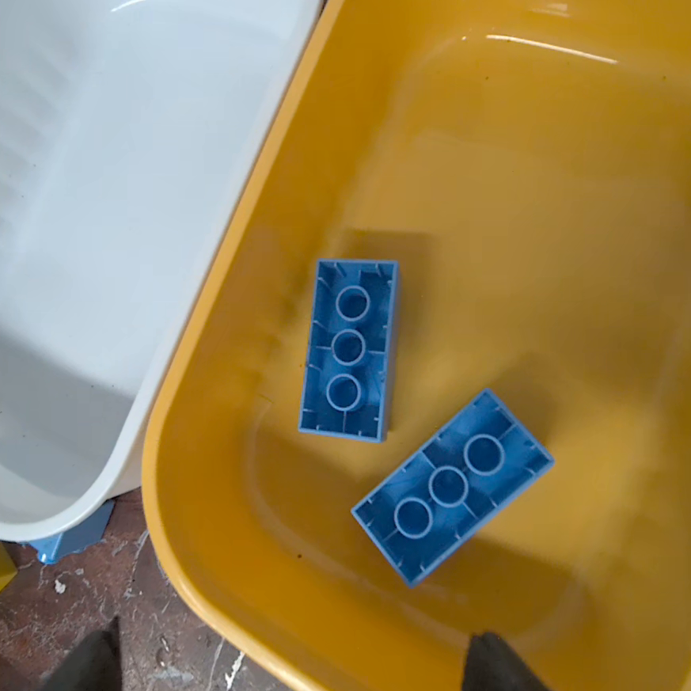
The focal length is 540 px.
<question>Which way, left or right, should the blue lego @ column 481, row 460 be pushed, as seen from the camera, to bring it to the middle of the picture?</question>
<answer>Left.</answer>
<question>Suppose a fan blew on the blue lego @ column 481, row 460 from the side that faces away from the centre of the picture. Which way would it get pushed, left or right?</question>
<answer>Left.</answer>
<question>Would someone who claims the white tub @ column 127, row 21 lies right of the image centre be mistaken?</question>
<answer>Yes.</answer>
